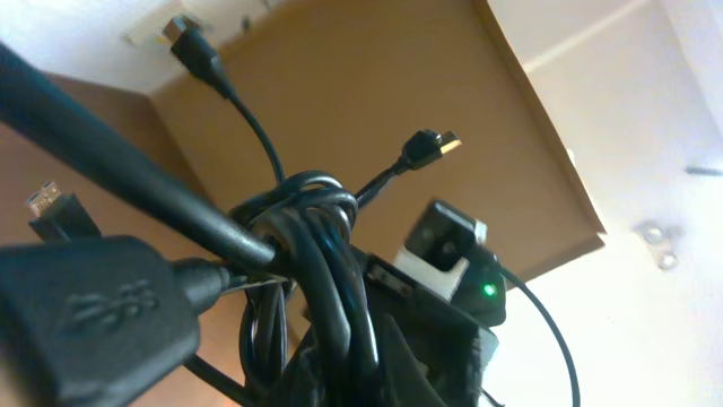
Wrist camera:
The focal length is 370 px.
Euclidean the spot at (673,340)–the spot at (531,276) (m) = 2.47
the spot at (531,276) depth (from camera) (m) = 0.89
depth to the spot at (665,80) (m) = 2.19
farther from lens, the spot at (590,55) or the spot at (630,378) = spot at (630,378)
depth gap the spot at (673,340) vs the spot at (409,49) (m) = 1.63
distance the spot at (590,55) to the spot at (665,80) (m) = 0.47
